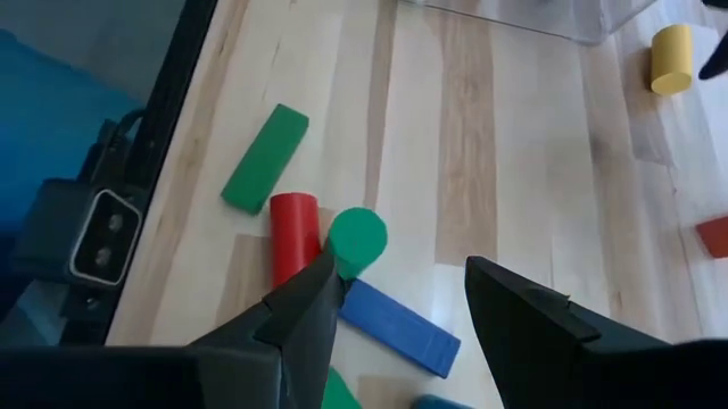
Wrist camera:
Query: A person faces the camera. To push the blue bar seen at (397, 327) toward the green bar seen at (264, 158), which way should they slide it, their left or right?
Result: right
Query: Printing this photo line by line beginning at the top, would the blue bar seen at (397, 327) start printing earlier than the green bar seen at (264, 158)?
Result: no
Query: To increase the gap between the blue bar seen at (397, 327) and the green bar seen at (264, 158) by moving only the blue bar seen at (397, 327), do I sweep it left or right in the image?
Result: right
